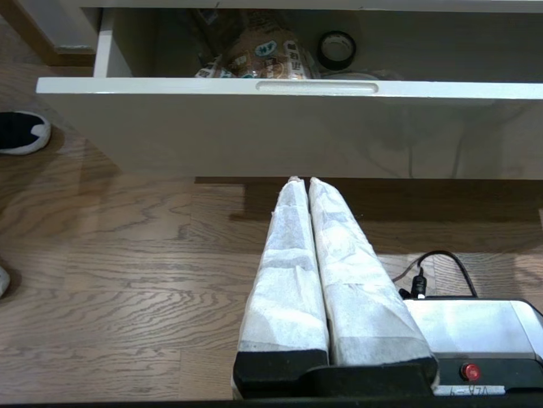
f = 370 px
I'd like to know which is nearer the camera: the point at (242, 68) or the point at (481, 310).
That's the point at (242, 68).
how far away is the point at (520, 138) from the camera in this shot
Somewhere near 45.3 cm.
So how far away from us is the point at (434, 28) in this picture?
It's 61.7 cm away.
